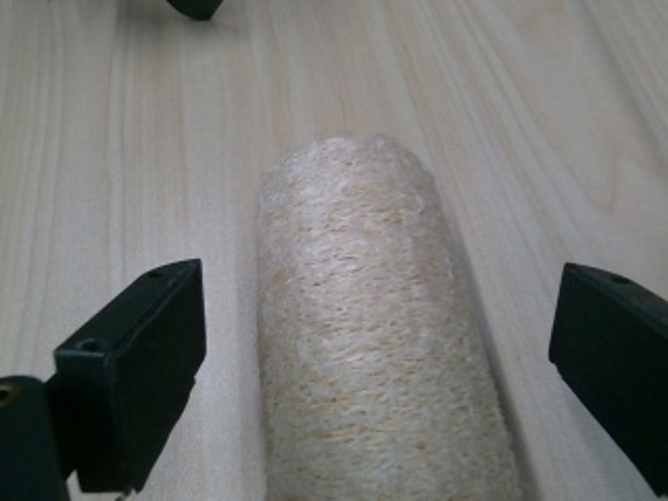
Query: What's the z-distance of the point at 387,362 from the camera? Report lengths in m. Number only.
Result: 0.079
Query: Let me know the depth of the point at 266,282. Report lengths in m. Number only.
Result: 0.098
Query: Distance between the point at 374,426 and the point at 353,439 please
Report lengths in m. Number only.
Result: 0.004
